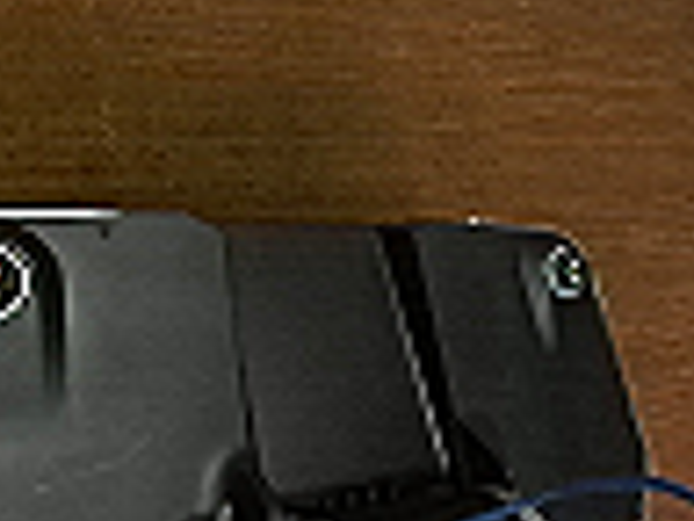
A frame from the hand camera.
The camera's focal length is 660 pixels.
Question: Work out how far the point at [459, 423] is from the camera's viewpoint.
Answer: ~57.8cm

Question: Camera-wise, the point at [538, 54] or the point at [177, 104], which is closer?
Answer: the point at [177, 104]

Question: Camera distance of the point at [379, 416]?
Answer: ~58.1cm

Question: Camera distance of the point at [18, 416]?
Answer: ~43.2cm

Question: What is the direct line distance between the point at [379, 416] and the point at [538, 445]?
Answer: ~15.4cm

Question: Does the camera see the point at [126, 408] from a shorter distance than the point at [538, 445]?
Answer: yes

